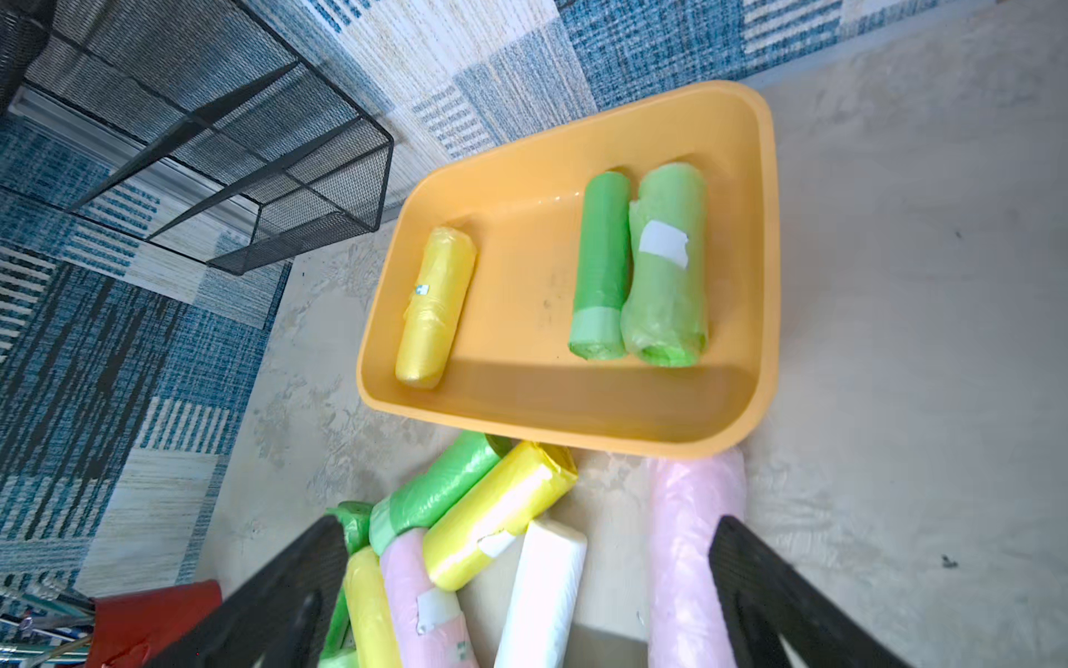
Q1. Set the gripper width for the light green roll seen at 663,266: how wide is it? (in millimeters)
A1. 48

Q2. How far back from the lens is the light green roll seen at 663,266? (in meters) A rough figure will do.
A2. 0.26

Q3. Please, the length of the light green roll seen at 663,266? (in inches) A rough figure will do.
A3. 6

